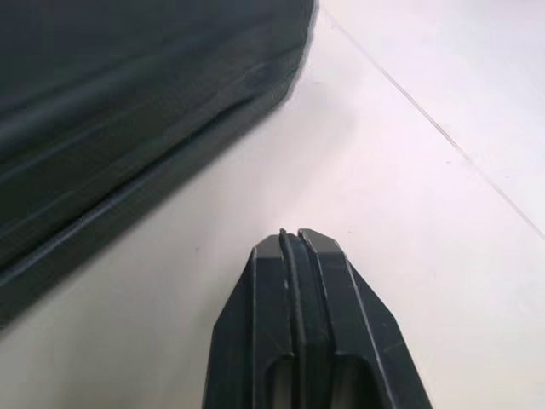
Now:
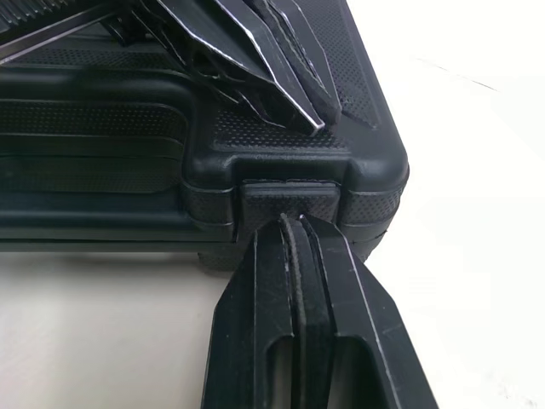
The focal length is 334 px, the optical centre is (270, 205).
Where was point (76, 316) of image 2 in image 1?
out of view
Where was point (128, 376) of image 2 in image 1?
out of view
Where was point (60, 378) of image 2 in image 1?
out of view
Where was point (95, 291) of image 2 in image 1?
out of view
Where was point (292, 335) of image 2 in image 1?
on the gripper
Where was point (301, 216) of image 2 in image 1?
on the gripper
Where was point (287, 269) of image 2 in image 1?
on the gripper
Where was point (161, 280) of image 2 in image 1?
out of view
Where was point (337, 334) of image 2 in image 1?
on the gripper
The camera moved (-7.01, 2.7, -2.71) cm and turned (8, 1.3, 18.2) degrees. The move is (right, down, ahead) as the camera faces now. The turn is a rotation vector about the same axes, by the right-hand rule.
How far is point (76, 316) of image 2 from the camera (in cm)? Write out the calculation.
Same point in image 1: out of view, so can't triangulate
Depth by eye ≈ 12.1 cm
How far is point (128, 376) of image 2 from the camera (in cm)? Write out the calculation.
Same point in image 1: out of view, so can't triangulate
Depth by eye ≈ 10.9 cm
